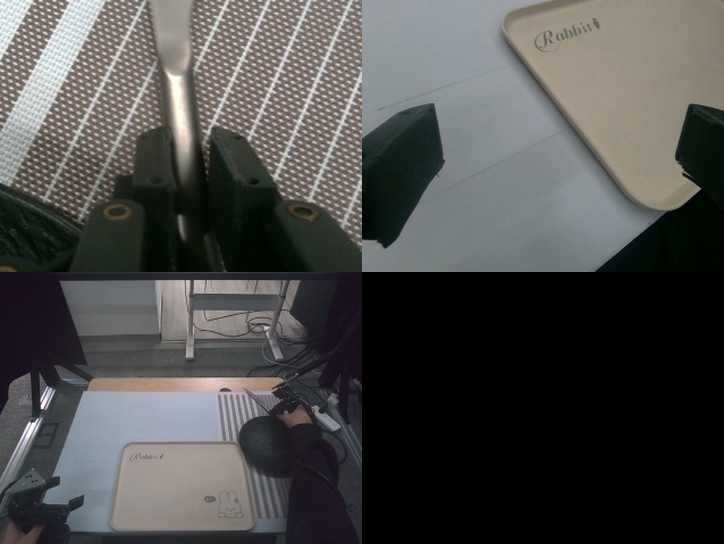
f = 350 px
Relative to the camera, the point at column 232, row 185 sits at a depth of 75 mm.
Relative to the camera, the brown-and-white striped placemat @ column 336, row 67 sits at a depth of 118 mm.
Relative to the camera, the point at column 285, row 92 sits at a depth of 116 mm.
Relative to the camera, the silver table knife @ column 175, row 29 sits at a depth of 114 mm.
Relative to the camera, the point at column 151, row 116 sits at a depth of 110 mm.
